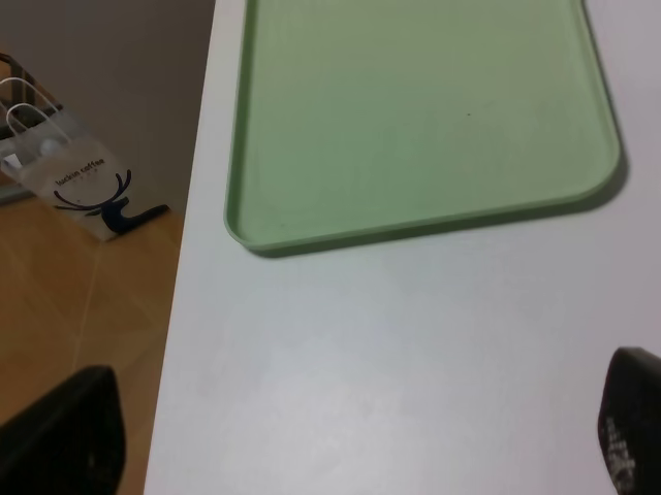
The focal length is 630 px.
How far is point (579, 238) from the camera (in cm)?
35.6
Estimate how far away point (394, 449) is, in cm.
33.1
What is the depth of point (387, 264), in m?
0.384
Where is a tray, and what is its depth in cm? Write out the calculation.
Pixel: (413, 103)
Edge pixels: (234, 128), (617, 128)
Size in pixels = 617 − 234 = 383 px
True size ≈ 25.7 cm
Distance = focal length × true size / size in pixels = 630 × 25.7 / 383 = 42.3 cm
